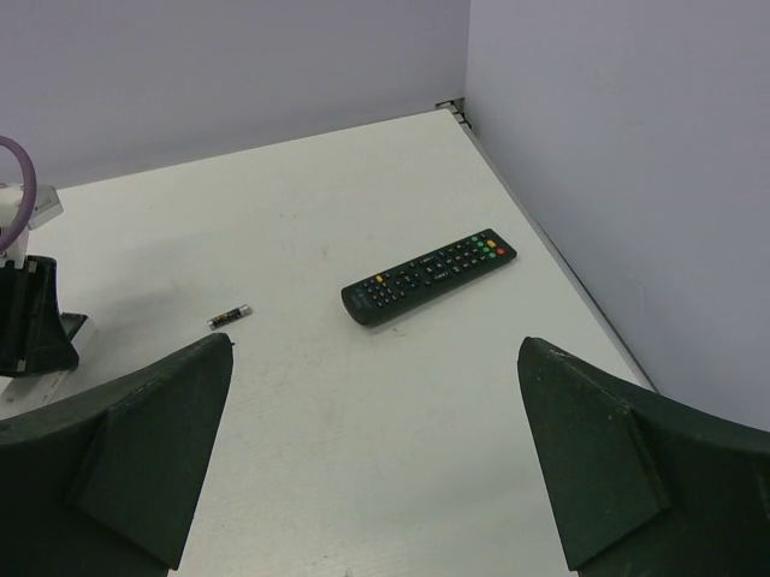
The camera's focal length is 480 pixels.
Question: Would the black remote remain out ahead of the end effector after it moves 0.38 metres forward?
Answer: no

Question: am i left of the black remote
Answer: yes

